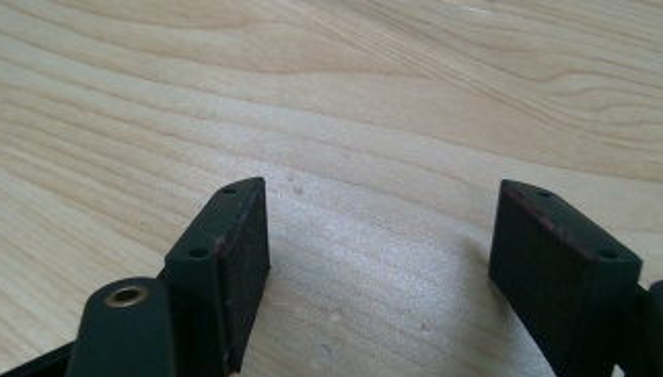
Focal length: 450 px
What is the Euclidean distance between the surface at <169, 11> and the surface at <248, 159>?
2.7 in

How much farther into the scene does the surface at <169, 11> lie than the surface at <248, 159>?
1.2 in

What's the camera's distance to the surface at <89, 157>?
5.0 in

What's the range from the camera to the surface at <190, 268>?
2.6 in

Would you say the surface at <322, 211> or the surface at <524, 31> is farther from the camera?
the surface at <524, 31>

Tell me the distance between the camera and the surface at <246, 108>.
5.3 in

